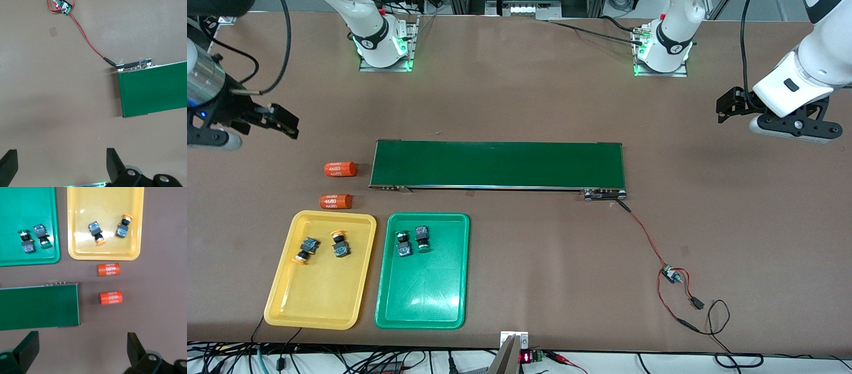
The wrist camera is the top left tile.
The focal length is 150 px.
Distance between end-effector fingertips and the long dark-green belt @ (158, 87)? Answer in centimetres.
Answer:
Around 43.4 centimetres
